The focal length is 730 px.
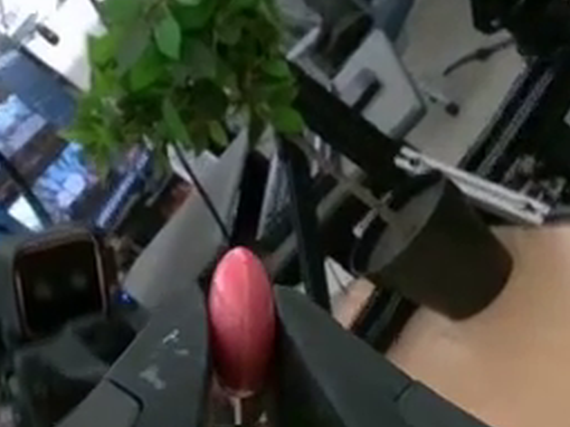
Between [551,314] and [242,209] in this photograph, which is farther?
[242,209]

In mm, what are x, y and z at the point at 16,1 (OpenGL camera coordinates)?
(-1772, 1408, -4555)

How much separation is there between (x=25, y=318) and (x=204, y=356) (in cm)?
26.3

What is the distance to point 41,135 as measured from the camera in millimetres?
1422

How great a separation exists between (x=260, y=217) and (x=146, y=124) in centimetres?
56.6

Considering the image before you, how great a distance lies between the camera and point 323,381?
0.260ft

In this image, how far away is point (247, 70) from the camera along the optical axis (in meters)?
0.586

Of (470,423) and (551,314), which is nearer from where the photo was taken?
(470,423)

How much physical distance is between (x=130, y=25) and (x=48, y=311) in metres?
0.293

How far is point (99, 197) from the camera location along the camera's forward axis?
142.2 centimetres

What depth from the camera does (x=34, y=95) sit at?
150.1cm

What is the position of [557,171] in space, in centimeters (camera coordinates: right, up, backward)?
(28.7, 4.6, -83.2)

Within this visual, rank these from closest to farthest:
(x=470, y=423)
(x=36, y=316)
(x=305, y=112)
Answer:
(x=470, y=423) → (x=36, y=316) → (x=305, y=112)

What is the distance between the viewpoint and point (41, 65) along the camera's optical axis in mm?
1584

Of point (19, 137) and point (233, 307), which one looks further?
point (19, 137)

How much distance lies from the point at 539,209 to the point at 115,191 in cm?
97.0

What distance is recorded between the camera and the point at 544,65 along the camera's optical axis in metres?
0.865

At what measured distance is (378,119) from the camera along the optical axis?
40.96 inches

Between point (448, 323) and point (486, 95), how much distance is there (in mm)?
2890

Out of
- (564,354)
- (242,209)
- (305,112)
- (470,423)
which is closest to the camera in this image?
(470,423)

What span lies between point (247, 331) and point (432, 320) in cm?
66.4

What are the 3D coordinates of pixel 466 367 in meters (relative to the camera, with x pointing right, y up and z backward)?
(0.148, -0.129, -0.639)

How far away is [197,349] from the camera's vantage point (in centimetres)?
8.4
